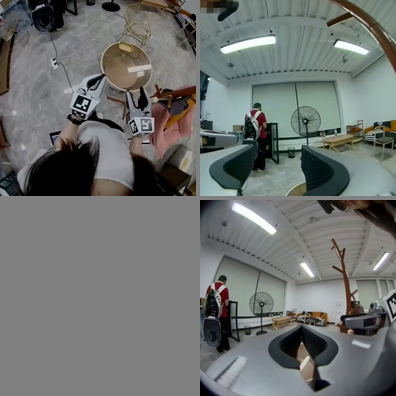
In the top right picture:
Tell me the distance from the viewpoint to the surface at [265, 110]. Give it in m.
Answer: 2.613 m
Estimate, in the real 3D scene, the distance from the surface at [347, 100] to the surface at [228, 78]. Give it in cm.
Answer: 494.5 cm
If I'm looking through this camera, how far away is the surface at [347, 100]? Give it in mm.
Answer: 3108 mm
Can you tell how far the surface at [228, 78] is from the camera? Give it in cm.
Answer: 239.9 cm
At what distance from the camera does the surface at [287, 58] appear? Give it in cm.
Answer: 228.3 cm
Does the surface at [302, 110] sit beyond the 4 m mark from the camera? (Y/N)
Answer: N
